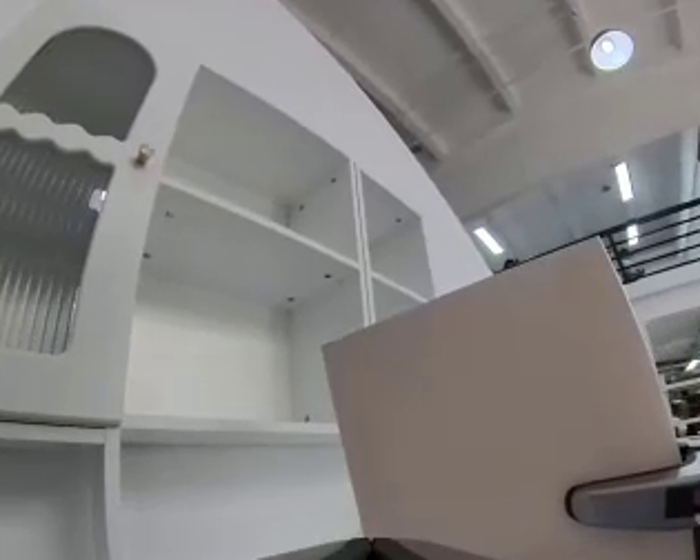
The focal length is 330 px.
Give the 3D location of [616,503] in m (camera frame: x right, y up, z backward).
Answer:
(0.154, -0.118, -0.128)

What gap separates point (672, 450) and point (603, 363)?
7.4 cm

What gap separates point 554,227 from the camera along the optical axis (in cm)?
586.8

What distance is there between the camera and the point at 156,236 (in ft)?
1.678

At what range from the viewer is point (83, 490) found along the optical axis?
35.0cm

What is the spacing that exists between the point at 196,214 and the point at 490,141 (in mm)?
5788

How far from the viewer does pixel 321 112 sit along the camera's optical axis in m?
1.358

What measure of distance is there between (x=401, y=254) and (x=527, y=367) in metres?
0.786

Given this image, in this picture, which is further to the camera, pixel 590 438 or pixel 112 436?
pixel 112 436

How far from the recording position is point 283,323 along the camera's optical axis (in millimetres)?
767

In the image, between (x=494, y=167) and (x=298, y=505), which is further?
(x=494, y=167)

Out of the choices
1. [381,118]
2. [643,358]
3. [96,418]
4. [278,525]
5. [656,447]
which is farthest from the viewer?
[381,118]

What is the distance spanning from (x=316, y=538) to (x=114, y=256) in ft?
2.108

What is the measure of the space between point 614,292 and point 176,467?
2.058 feet

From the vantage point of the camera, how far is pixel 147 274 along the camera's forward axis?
58.8cm

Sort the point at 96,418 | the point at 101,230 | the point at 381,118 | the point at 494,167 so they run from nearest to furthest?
1. the point at 96,418
2. the point at 101,230
3. the point at 381,118
4. the point at 494,167

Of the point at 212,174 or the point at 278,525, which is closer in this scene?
the point at 278,525

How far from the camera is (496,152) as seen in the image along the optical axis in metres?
5.154

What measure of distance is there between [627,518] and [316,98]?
156.1cm

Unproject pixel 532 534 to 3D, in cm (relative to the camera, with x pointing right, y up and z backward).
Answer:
(11.9, -15.8, -15.5)

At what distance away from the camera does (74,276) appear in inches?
11.60

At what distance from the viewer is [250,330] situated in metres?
0.697

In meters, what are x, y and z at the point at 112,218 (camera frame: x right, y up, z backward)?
(-0.261, 0.080, -0.346)
